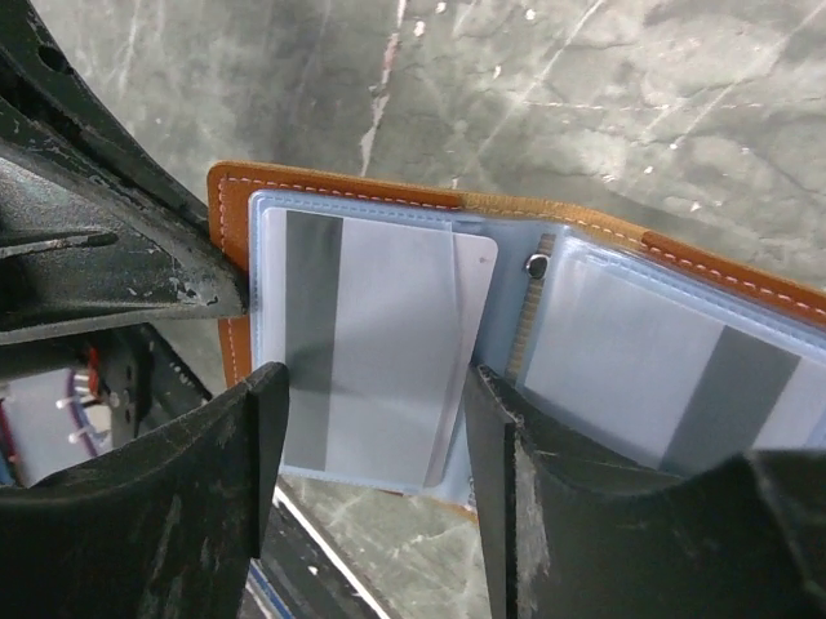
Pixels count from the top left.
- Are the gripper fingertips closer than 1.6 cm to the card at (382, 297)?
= no
